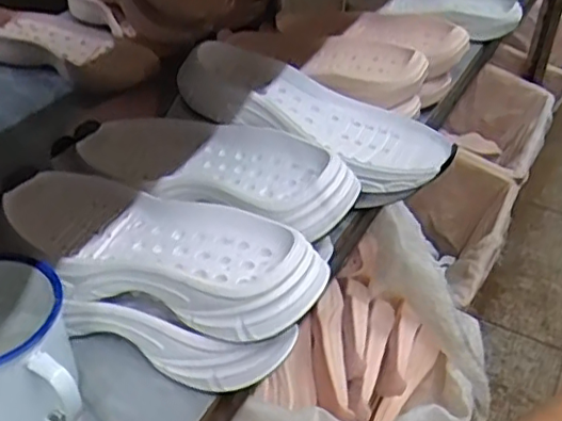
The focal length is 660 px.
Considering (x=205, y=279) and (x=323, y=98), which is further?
(x=323, y=98)

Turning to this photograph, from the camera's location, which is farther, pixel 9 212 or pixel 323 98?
pixel 323 98

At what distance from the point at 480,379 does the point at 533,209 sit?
1.32 m

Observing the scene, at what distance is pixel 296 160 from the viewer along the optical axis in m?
0.59

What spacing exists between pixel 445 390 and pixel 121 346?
0.69 metres

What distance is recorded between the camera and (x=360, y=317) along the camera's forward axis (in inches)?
39.72

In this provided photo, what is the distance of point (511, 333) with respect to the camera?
1.82m

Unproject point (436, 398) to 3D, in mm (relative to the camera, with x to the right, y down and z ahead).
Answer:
(253, 305, 1061)

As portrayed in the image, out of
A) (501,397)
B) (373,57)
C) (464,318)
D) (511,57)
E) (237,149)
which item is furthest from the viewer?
(511,57)

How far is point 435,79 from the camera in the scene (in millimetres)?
799

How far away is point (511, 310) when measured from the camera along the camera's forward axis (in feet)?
6.15

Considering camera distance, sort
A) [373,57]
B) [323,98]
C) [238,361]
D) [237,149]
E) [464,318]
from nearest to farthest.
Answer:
[238,361] < [237,149] < [323,98] < [373,57] < [464,318]

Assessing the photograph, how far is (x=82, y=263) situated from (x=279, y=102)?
295mm

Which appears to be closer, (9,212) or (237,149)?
(9,212)

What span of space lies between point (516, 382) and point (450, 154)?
4.034 feet

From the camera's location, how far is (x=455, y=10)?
1024 millimetres

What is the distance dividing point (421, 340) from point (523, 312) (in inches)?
38.00

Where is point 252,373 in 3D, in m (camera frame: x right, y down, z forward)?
(-0.021, 0.122, 0.489)

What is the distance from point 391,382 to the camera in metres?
0.97

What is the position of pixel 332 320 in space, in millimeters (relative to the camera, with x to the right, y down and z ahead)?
(80, 173, 1030)

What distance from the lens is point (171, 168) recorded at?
647 mm

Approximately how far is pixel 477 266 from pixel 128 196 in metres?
0.89

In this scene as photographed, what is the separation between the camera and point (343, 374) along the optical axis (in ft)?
3.18
